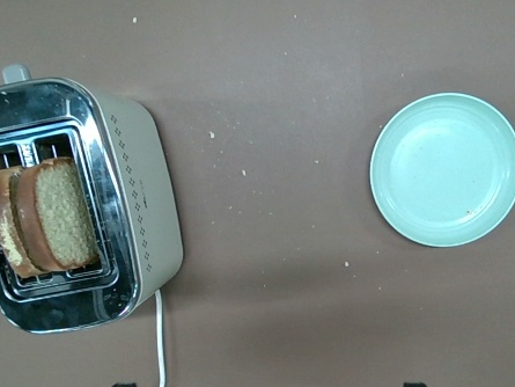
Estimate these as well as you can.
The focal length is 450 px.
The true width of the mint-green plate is 20.0cm.
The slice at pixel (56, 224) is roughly 6.9cm across.
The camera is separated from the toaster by 42.5cm.
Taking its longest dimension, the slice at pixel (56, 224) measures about 10.1cm.
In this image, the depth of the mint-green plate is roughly 59.6cm.
